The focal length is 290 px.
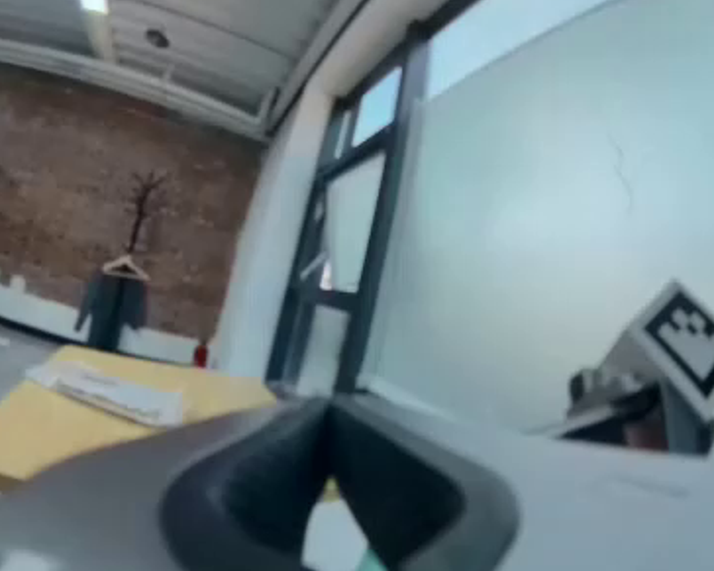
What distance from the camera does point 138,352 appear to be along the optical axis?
2.329m

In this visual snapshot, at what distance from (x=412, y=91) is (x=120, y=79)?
2644mm

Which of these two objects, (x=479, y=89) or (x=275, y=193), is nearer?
(x=479, y=89)

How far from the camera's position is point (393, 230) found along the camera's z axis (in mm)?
1194

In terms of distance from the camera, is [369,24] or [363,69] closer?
[369,24]

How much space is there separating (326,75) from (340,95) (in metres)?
0.229

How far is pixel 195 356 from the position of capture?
7.058 ft

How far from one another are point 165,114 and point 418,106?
2604mm

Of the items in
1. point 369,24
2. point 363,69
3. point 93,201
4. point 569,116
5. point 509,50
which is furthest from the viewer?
point 93,201

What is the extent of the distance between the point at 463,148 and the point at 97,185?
3.024m

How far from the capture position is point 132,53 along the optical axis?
1.868 meters

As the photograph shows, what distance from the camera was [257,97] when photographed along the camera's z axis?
2.571 m

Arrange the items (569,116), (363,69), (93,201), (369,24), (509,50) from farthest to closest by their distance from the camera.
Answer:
(93,201)
(363,69)
(369,24)
(509,50)
(569,116)

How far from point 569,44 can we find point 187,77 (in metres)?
3.231

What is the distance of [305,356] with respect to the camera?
1989 mm

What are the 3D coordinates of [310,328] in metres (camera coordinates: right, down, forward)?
(-0.314, 0.301, 2.012)

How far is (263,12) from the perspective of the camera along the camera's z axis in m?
1.507

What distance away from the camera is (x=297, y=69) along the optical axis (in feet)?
6.223

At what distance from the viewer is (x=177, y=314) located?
2.530m

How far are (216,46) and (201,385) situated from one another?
267.0 cm

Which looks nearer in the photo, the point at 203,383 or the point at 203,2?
the point at 203,383

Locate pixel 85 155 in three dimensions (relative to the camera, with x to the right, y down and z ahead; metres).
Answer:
(-2.540, -1.171, 1.930)

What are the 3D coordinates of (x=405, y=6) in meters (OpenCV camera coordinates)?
(0.293, -1.444, 1.155)
